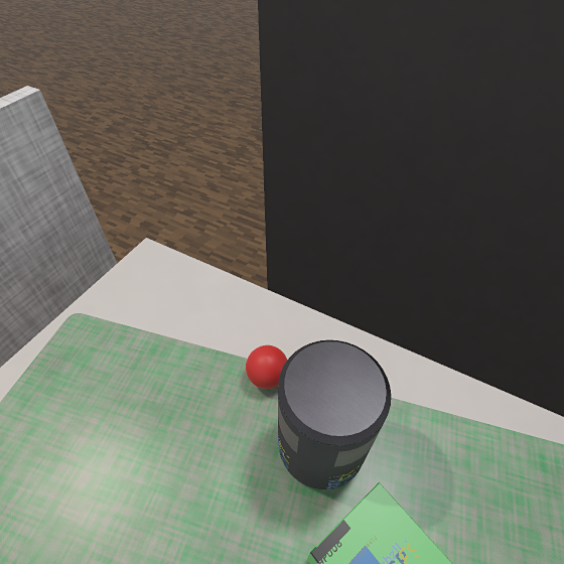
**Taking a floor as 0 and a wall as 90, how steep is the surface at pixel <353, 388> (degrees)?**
0°

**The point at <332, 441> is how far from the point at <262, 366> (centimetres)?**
12.3 centimeters

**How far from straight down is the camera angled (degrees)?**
41°

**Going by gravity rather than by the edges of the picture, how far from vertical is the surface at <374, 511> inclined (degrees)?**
90°

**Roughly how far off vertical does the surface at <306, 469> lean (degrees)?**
0°

